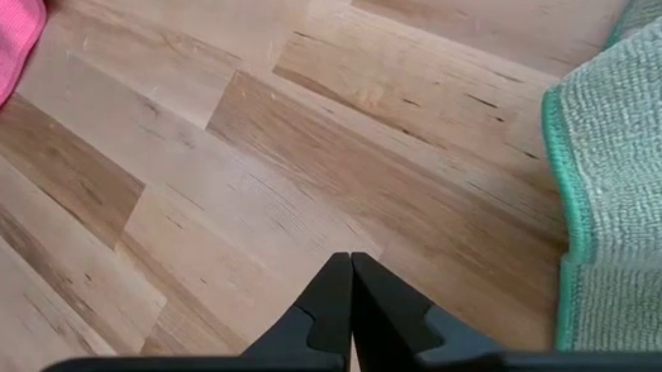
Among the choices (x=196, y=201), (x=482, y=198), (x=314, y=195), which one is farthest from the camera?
(x=196, y=201)

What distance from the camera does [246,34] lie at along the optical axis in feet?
0.75

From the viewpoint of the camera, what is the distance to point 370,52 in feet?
0.66

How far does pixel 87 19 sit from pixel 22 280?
0.591 ft

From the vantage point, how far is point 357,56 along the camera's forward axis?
0.20m

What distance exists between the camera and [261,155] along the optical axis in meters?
0.21

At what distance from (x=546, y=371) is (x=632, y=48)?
0.13 meters

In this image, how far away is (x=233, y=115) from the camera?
0.22 metres

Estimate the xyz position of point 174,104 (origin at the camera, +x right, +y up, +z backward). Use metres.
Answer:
(-0.092, 0.048, -0.237)

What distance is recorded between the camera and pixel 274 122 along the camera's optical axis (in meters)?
0.21

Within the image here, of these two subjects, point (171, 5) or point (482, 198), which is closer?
point (482, 198)

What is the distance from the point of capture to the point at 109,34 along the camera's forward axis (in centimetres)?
26.6

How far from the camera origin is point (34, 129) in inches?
10.82

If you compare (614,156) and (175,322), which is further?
(175,322)

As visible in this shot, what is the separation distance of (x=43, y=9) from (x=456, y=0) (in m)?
0.28

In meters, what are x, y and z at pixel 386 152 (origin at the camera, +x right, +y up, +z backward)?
(0.025, 0.015, -0.190)

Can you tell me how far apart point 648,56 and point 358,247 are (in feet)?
0.39

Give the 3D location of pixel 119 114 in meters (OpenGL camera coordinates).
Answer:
(-0.132, 0.045, -0.250)

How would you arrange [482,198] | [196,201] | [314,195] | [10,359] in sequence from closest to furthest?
1. [482,198]
2. [314,195]
3. [196,201]
4. [10,359]

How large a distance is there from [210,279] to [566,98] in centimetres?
17.3

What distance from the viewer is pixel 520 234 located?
0.17 meters

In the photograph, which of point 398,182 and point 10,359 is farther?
point 10,359

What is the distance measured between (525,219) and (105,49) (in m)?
0.27
